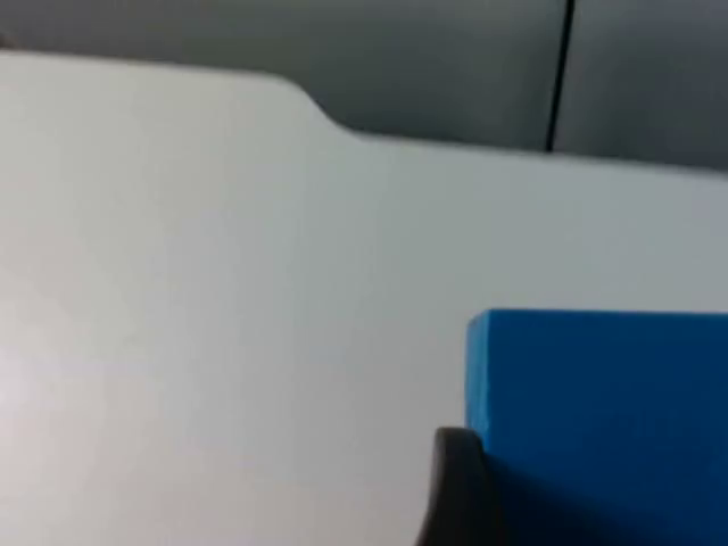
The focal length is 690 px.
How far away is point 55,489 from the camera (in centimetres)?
35.8

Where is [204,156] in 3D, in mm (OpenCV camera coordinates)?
(-92, -80, 405)

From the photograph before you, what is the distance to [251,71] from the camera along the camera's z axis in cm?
48.4

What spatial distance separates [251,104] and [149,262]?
0.111 meters

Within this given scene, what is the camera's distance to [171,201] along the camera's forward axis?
0.400 meters

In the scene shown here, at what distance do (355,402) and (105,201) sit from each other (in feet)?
0.626

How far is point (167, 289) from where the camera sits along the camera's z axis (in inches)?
15.09

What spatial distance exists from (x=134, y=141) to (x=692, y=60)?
12.52 inches

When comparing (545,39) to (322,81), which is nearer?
(545,39)

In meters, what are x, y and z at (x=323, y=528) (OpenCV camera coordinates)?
(-0.019, 0.113, 0.333)

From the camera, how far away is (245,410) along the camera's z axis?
1.169ft

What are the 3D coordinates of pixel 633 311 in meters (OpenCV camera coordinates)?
(0.133, 0.009, 0.345)

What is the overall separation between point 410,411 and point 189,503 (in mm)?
118

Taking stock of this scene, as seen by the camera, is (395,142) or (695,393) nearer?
(695,393)

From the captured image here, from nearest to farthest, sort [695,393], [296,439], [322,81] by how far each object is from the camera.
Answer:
[695,393]
[296,439]
[322,81]

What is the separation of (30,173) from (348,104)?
0.695ft

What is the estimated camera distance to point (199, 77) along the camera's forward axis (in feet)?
1.386

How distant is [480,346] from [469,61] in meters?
0.337

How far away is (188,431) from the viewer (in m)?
0.357

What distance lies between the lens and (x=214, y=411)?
0.359 metres

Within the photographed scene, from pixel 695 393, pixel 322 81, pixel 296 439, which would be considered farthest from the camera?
pixel 322 81

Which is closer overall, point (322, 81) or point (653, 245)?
point (653, 245)

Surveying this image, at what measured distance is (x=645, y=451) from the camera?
0.110 meters
